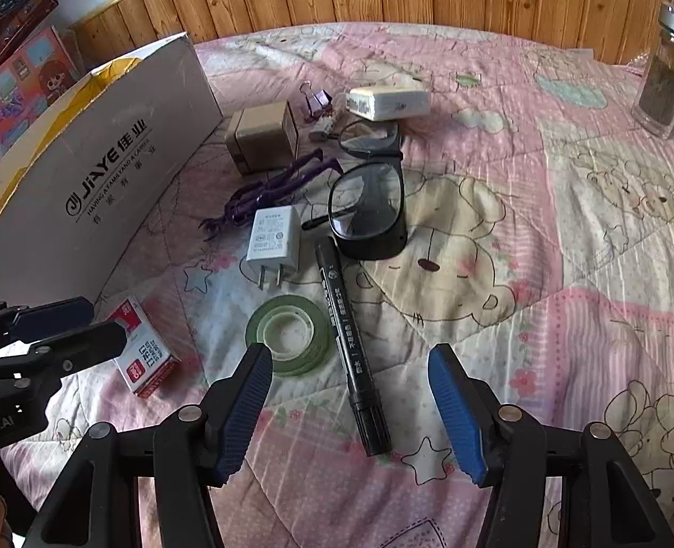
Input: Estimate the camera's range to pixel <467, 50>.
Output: 356 mm
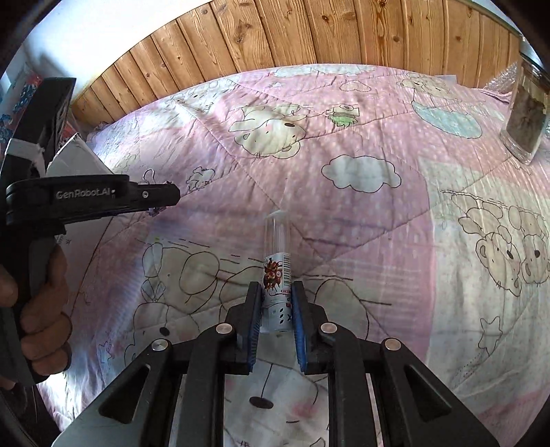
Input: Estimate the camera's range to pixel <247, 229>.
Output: 156 mm
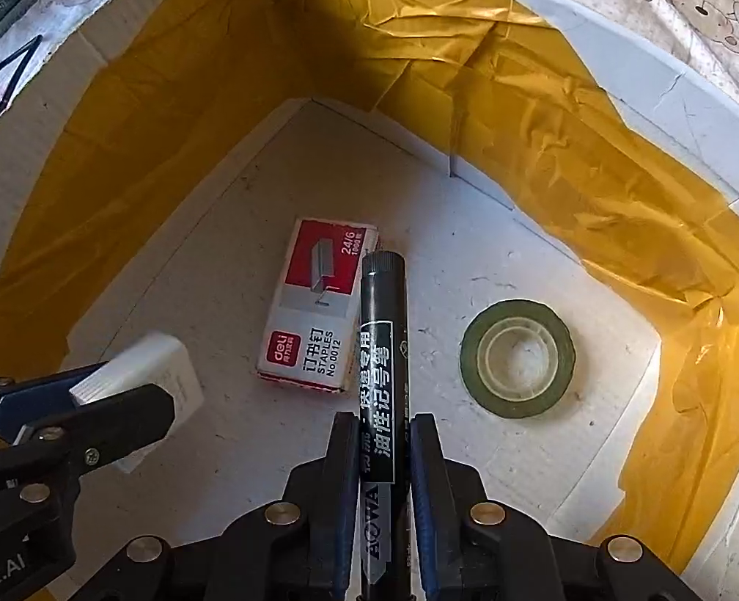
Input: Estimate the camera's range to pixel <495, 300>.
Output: 187 mm
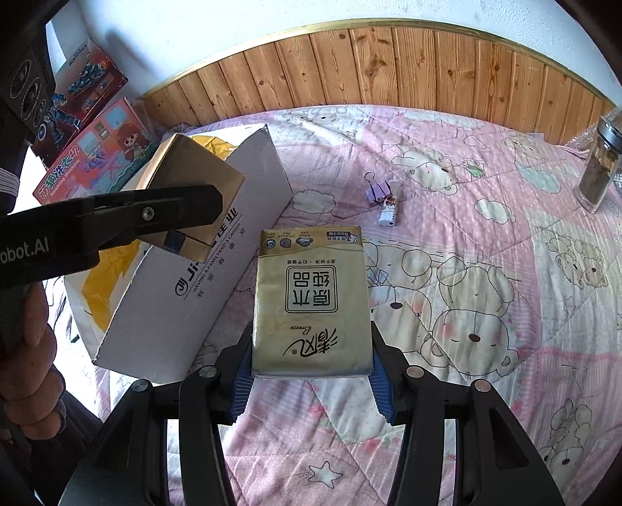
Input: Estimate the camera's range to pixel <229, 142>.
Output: 286 mm
